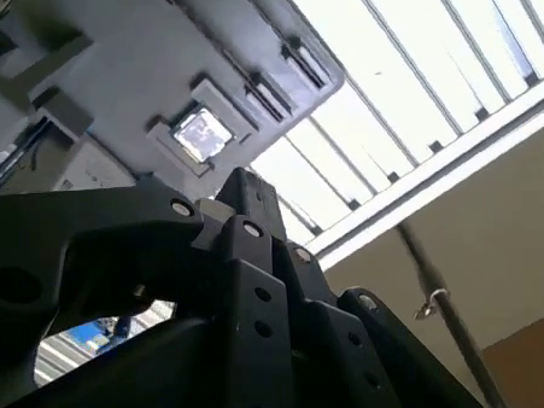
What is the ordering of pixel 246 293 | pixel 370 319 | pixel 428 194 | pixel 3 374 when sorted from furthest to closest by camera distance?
pixel 428 194 → pixel 370 319 → pixel 246 293 → pixel 3 374

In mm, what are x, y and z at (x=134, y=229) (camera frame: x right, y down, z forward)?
(-28, 5, 95)

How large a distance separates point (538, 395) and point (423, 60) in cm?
147.5

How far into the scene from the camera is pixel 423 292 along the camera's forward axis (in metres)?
0.597

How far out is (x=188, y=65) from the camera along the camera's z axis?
335mm

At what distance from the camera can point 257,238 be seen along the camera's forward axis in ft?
0.383

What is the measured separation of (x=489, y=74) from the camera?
0.362 meters

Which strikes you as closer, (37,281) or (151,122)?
(37,281)

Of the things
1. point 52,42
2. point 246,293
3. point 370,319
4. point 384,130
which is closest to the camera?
point 246,293

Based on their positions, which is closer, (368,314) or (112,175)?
(368,314)

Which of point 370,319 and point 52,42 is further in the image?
point 52,42

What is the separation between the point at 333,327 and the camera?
0.301 ft

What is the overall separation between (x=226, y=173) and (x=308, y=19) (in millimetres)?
129

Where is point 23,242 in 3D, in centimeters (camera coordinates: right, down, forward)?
(-4.1, 0.6, 7.5)

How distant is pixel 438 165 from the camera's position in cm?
39.8

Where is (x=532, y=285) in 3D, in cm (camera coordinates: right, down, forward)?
(79.0, 24.9, 151.0)

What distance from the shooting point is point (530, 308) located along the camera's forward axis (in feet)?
5.116

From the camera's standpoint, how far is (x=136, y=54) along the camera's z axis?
32.9cm

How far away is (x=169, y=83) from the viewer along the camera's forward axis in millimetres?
341

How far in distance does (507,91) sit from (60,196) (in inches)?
14.27

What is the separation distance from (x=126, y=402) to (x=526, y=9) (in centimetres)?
37.4

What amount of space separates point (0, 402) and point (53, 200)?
0.039 meters

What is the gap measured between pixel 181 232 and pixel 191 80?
25.7 centimetres
